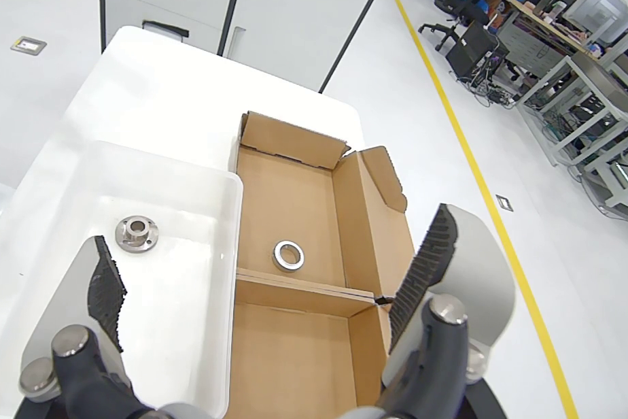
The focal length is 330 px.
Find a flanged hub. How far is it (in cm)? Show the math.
Location: (135, 232)
Edge pixels: (136, 215), (136, 253)
Apparent size = 253 - 215 = 38 px
Real size ≈ 5.1 cm
Depth = focal length * real size / apparent size = 330 * 5.1 / 38 = 44.3 cm
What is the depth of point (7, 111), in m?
1.283
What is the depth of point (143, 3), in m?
0.985
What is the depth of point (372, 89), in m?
2.516
